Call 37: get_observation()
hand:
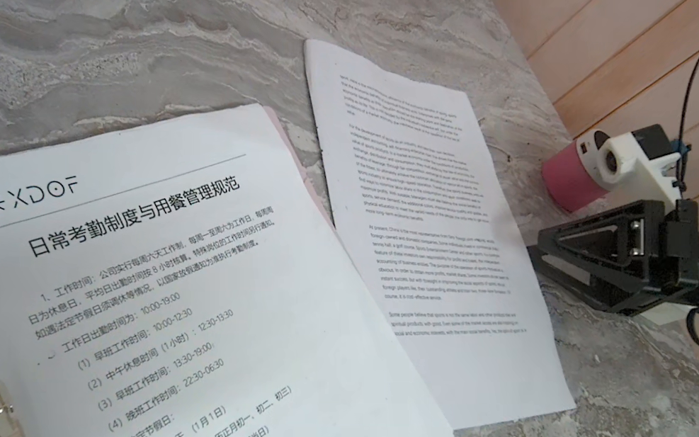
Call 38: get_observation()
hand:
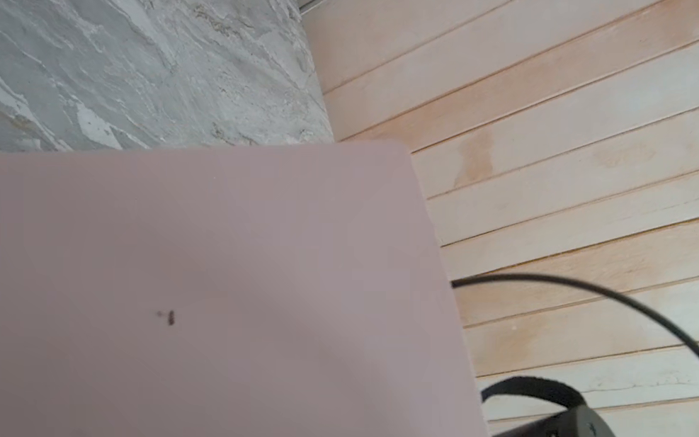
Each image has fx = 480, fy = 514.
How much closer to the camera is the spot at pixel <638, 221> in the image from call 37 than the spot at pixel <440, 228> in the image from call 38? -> 315 mm
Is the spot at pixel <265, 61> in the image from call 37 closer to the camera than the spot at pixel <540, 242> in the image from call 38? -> yes
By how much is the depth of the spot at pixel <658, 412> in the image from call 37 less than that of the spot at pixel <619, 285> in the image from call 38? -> 179 mm
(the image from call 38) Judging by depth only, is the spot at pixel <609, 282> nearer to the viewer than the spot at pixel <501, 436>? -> no
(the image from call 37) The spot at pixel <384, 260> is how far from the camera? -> 349 mm
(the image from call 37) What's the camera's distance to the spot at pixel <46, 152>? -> 232 mm
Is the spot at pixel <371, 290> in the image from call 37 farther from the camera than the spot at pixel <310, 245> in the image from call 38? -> yes
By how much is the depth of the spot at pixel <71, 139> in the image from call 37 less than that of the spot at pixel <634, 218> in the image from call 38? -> 382 mm
